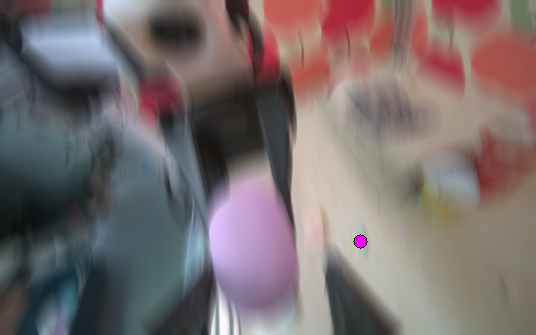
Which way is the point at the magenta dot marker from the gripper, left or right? Pretty sure it's right.
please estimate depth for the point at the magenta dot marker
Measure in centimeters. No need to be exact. 36 cm from the camera.
